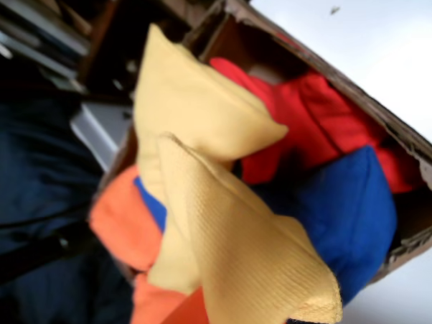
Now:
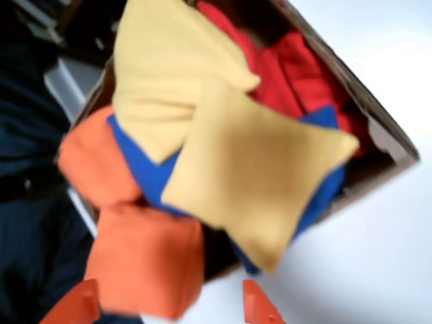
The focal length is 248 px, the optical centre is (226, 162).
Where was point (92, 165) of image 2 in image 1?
[124, 230]
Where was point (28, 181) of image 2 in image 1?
[65, 240]
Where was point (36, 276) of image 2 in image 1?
[80, 322]
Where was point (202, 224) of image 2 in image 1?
hidden
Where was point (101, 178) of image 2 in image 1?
[133, 242]
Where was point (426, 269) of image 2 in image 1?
out of view
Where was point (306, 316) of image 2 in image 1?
out of view
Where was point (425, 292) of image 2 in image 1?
out of view
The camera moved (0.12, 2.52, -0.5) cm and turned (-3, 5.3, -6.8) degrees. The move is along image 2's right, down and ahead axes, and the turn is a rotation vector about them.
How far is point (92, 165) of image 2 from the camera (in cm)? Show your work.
Same point in image 1: (124, 230)
Lens distortion: small
Corrected for the turn = (124, 230) rotated by (3, -5.3, 6.8) degrees = (91, 205)
Disparity in y = 205 - 165 = 40 px
Pixels from centre = 205 - 162 = 43 px
Depth = (focal length · move down - pixels from centre · move ahead) / disparity = (248 · 2.52 - 43 · (-0.5)) / 40 = (624.96 - (-21.5)) / 40 = 646.46 / 40 = 16.2 cm
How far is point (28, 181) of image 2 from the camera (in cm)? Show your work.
Same point in image 1: (65, 240)
Lens distortion: small
Corrected for the turn = (65, 240) rotated by (3, -5.3, 6.8) degrees = (25, 209)
Disparity in y = 209 - 181 = 28 px
Pixels from centre = 209 - 162 = 47 px
Depth = (focal length · move down - pixels from centre · move ahead) / disparity = (248 · 2.52 - 47 · (-0.5)) / 28 = (624.96 - (-23.5)) / 28 = 648.46 / 28 = 23.2 cm
